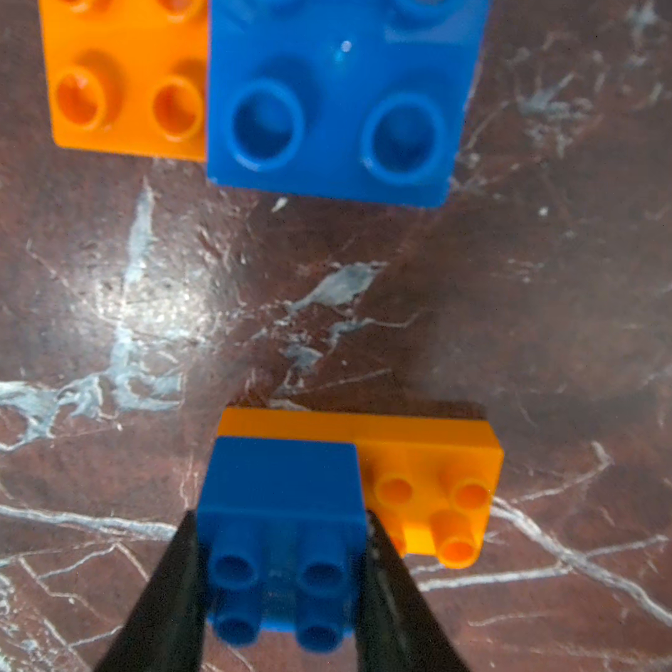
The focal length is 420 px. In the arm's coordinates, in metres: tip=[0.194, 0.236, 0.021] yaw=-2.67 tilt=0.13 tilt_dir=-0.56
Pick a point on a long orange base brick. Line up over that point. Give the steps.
Long orange base brick: at (428, 461)
Where the gripper would land: (279, 530)
Gap right in the picture ~ 0.032 m
Gap up in the picture ~ 0.014 m
Picture right, in the arm's axes = (cos(yaw), sin(yaw)) = (cos(-2.67), sin(-2.67)) = (-0.891, -0.454)
Picture up, in the arm's axes = (-sin(yaw), cos(yaw)) = (0.454, -0.891)
Move = gap right * picture right + gap up * picture up = 0.032 * (-0.891, -0.454) + 0.014 * (0.454, -0.891) = (-0.022, -0.027) m
New position = tip + move = (0.194, 0.236) + (-0.022, -0.027) = (0.172, 0.209) m
Distance to move = sqrt((-0.022)**2 + (-0.027)**2) = 0.035 m
Already lined up (within 0.02 m)? 0.035 >= 0.02, so no
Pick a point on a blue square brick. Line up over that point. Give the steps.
Blue square brick: at (282, 481)
Where the gripper would land: (279, 530)
Gap right in the picture ~ 0.000 m
Gap up in the picture ~ 0.017 m
Picture right, in the arm's axes = (cos(yaw), sin(yaw)) = (cos(-2.67), sin(-2.67)) = (-0.891, -0.454)
Picture up, in the arm's axes = (-sin(yaw), cos(yaw)) = (0.454, -0.891)
Move = gap right * picture right + gap up * picture up = 0.000 * (-0.891, -0.454) + 0.017 * (0.454, -0.891) = (0.008, -0.015) m
New position = tip + move = (0.194, 0.236) + (0.008, -0.015) = (0.202, 0.221) m
Distance to move = sqrt(0.008**2 + (-0.015)**2) = 0.017 m
Already lined up (within 0.02 m)? 0.017 < 0.02, so yes
